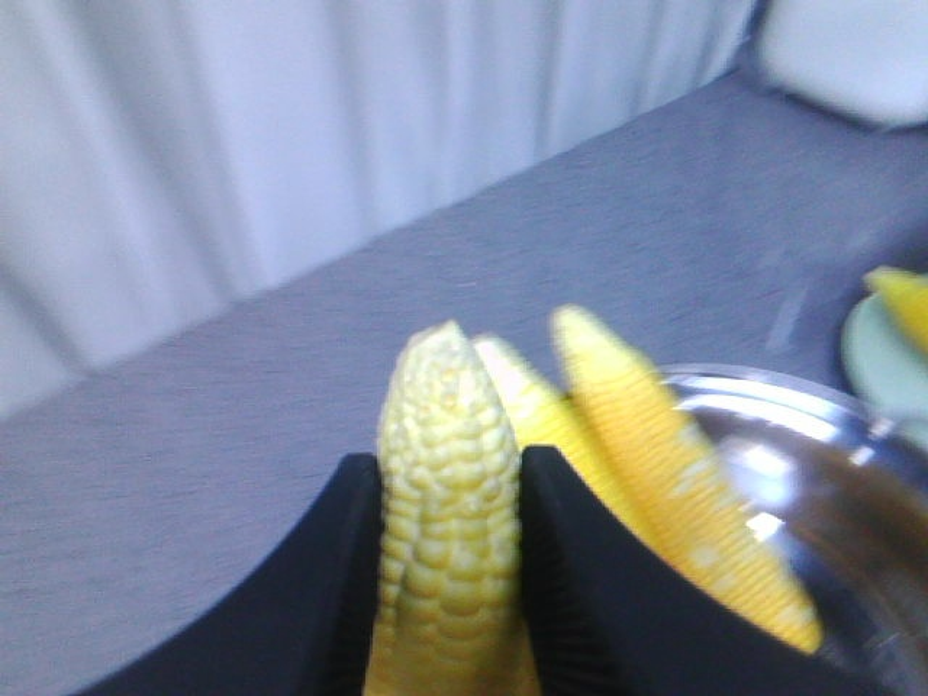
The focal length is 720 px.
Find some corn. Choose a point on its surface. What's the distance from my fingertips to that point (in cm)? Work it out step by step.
Where the fingertips would meet: pixel (448, 498), depth ≈ 12.0 cm
Corn: pixel (672, 474), depth ≈ 30.8 cm
Ahead = object depth − fingertip depth = 30.8 − 12.0 = 18.8 cm
Right of the fingertips ≈ 9.6 cm
Down from the fingertips ≈ 3.6 cm
Straight-line distance = √(ahead² + right² + down²) = √(18.8² + 9.6² + 3.6²) = 21.4 cm
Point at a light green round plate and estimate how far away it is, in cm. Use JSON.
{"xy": [888, 370], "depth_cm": 50.5}
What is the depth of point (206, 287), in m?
0.566
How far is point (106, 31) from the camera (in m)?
0.415
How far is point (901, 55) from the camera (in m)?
0.665
